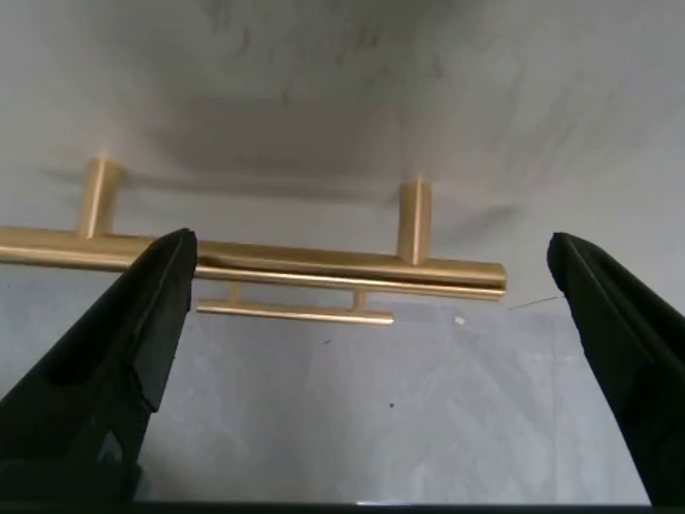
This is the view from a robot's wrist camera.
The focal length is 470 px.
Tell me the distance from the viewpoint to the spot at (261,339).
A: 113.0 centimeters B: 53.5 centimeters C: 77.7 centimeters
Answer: B
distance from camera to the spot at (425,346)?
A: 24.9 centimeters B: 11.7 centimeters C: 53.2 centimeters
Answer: C
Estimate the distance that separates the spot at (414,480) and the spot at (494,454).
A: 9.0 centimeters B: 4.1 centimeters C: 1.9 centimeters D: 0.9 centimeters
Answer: A
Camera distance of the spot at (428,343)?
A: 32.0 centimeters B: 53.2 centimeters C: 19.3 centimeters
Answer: B
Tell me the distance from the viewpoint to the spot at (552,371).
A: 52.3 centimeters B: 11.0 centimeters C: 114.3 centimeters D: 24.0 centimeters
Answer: A
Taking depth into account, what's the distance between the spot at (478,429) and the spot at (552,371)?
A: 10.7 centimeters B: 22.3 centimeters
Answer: A
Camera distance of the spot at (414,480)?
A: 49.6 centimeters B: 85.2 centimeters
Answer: A
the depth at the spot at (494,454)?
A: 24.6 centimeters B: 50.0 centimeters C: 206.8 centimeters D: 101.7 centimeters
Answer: B
